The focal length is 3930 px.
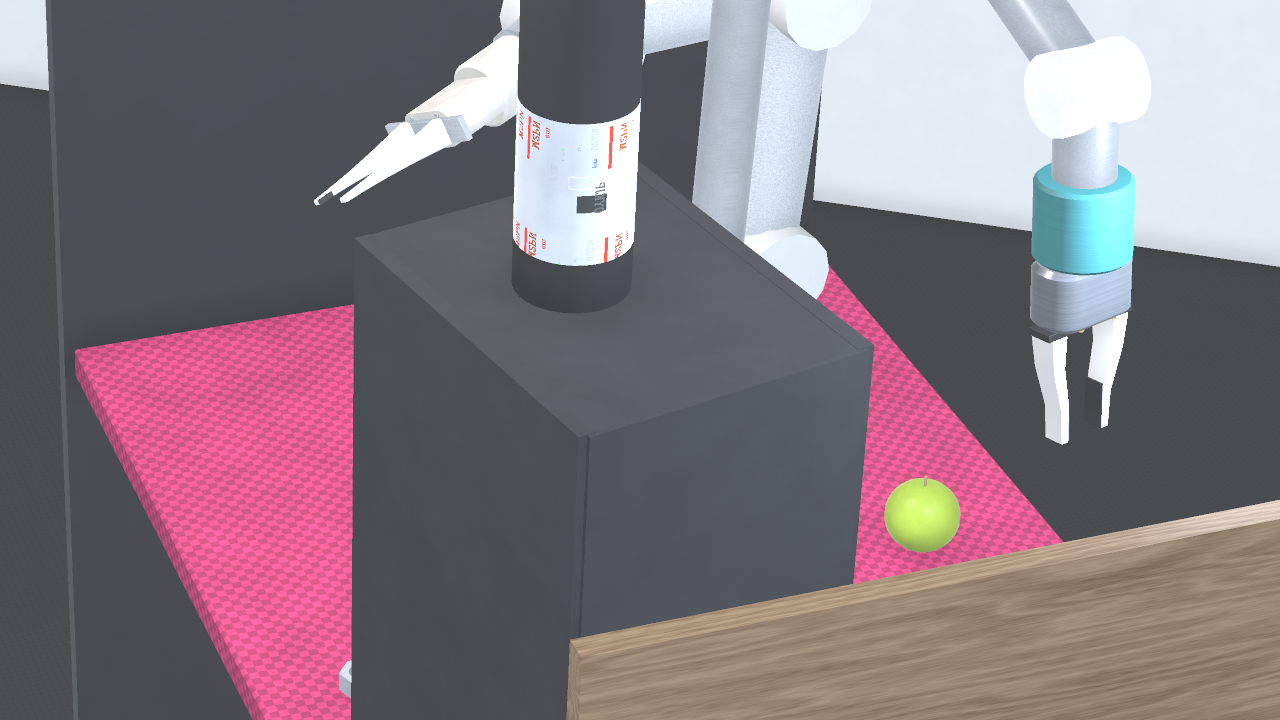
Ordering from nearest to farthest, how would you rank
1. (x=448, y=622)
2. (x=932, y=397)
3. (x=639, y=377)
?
1. (x=639, y=377)
2. (x=448, y=622)
3. (x=932, y=397)

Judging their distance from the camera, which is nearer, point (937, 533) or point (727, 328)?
point (727, 328)

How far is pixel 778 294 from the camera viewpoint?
287.8cm

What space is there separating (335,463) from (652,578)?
2.642ft

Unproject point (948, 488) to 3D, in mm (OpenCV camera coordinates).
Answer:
(272, 113, 3467)

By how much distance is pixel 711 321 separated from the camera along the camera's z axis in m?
2.841

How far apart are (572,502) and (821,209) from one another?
3221 millimetres

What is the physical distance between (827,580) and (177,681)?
3.969ft

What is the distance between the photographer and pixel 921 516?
343.5 centimetres

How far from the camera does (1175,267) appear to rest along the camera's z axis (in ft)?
19.092

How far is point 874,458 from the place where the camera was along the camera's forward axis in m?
3.600

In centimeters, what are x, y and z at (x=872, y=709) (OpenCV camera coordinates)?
(14.9, 22.3, 251.1)

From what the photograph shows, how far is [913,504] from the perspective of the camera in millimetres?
3439

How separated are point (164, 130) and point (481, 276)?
81.6 centimetres

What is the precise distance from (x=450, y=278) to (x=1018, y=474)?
8.331ft

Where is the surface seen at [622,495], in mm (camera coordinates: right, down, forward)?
(-12, 95, 2746)

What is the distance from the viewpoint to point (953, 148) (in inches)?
230.31

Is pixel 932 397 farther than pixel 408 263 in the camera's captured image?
Yes

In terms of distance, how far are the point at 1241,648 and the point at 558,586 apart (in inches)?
19.31

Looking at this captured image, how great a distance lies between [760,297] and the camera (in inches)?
113.11

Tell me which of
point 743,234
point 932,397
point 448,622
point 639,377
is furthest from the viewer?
point 932,397

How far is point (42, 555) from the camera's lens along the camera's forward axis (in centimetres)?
505.7

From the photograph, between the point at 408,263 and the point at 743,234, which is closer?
the point at 408,263
